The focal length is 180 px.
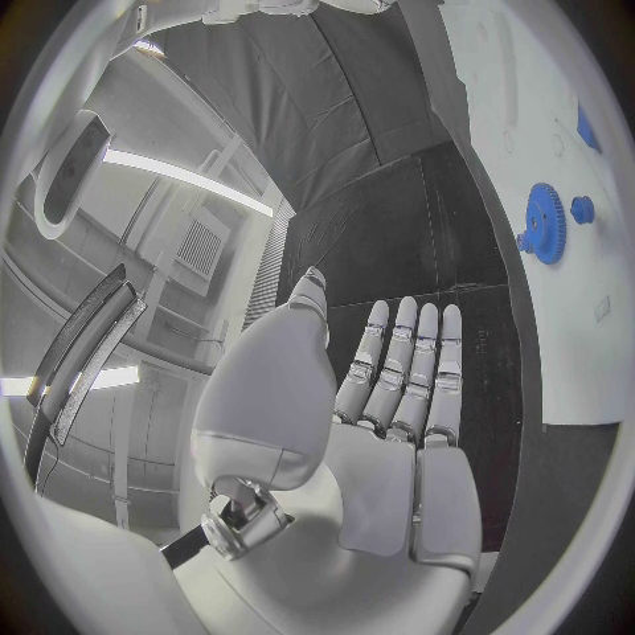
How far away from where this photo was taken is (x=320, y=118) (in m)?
0.80

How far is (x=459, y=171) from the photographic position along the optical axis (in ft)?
1.98

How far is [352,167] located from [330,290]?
2.271 ft

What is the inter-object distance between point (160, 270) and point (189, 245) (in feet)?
1.35

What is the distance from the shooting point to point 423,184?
2.359 feet

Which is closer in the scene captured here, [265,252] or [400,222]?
[400,222]

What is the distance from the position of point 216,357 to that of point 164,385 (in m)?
0.86

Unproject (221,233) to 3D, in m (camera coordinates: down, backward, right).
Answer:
(-0.815, -1.898, -1.186)

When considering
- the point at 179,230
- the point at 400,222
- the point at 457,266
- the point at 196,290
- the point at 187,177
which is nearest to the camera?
the point at 457,266

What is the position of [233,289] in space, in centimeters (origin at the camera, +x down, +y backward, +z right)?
(-24.8, -178.1, -91.9)

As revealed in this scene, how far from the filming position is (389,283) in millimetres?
744

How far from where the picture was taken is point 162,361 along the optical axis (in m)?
1.15

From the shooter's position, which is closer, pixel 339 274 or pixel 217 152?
pixel 339 274

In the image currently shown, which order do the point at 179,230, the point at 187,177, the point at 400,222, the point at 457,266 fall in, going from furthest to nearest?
the point at 179,230, the point at 187,177, the point at 400,222, the point at 457,266

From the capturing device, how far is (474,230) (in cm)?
54.8

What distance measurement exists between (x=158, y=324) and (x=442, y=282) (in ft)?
7.74

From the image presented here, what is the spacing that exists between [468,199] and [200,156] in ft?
9.33

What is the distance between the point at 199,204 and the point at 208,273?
61.8 cm

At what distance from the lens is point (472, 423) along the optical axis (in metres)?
0.42

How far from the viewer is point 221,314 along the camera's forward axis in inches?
69.61

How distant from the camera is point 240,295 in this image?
5.352ft

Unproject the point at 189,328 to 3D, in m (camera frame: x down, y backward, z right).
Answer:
(0.094, -1.728, -1.468)
